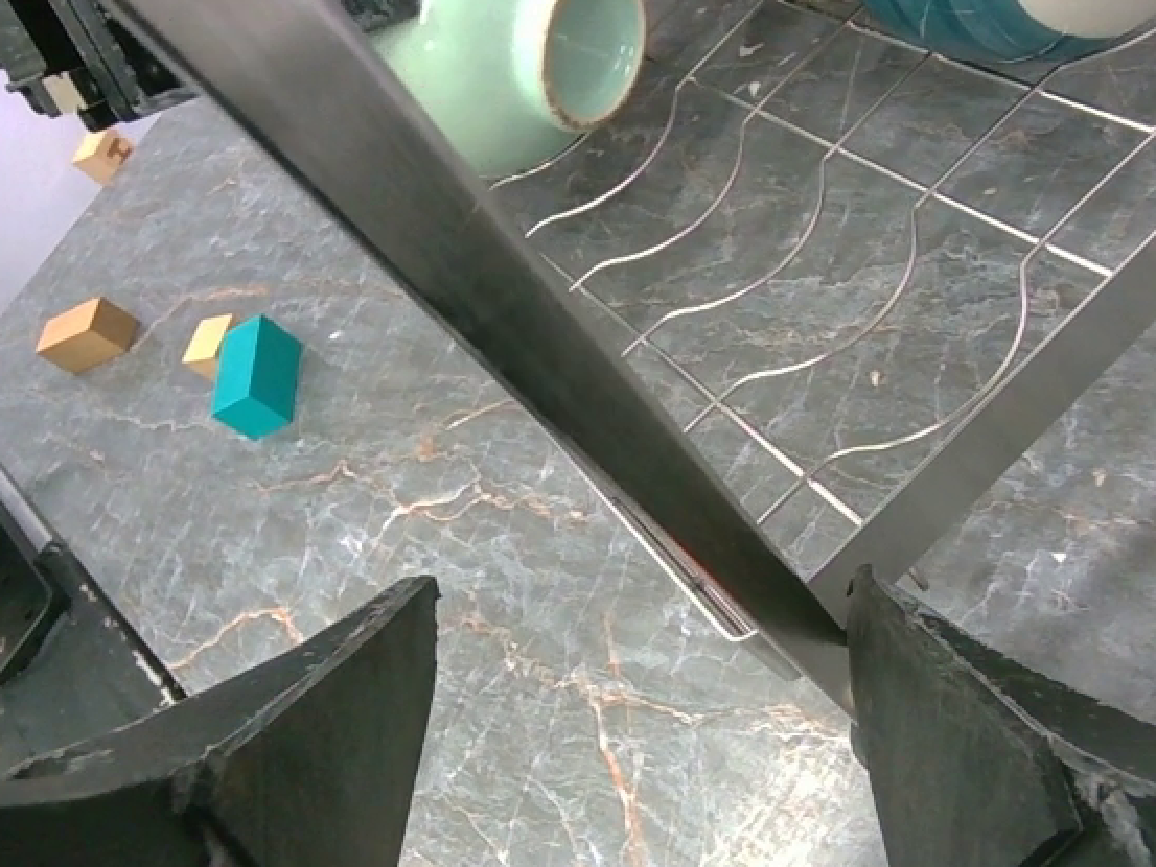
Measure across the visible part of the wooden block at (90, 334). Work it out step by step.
Actual size ~ 5.4 cm
Opposite edges: (46, 357), (128, 316)
Apparent size = sqrt((128 - 46)**2 + (357 - 316)**2) = 92 px
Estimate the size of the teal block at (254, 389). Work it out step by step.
Actual size ~ 5.7 cm
Opposite edges: (249, 437), (264, 317)
Apparent size = sqrt((264 - 249)**2 + (437 - 317)**2) = 121 px
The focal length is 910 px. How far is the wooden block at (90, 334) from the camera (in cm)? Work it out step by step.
Depth = focal length * actual size / apparent size = 910 * 5.4 / 92 = 53.4 cm
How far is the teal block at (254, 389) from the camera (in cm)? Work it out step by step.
Depth = focal length * actual size / apparent size = 910 * 5.7 / 121 = 42.9 cm
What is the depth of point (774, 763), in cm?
24.2
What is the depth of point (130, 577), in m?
0.42
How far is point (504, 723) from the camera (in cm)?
28.8
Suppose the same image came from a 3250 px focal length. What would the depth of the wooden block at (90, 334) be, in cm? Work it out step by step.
Depth = focal length * actual size / apparent size = 3250 * 5.4 / 92 = 190.8 cm
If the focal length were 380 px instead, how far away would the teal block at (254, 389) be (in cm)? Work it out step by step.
Depth = focal length * actual size / apparent size = 380 * 5.7 / 121 = 17.9 cm
